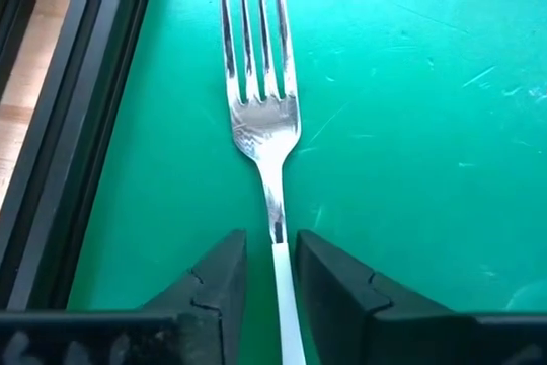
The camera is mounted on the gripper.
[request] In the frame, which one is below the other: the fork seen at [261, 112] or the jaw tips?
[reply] In the frame, the jaw tips are below the fork seen at [261, 112].
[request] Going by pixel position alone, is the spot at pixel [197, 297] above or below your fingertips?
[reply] The spot at pixel [197, 297] appears below the fingertips in the image.
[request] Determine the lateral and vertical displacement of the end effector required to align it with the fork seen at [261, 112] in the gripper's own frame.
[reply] Go 0.3 cm left and 3.9 cm up.
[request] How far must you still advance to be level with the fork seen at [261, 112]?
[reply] The fork seen at [261, 112] is 2.9 cm ahead.
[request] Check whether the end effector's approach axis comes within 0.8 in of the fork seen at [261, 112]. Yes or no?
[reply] no
